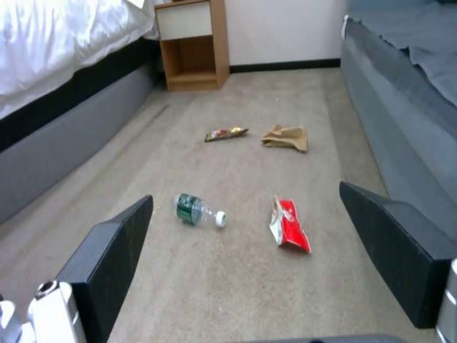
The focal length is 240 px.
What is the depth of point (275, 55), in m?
1.74
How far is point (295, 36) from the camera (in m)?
1.66
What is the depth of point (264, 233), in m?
0.65
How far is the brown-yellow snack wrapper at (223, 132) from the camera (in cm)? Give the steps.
Physical size ~ 20.2 cm
Opposite edges: (205, 136), (248, 129)
Size in pixels = sqrt((248 - 205)**2 + (136 - 129)**2) = 44 px
Depth = focal length * physical size / size in pixels = 240 * 20.2 / 44 = 110.2 cm
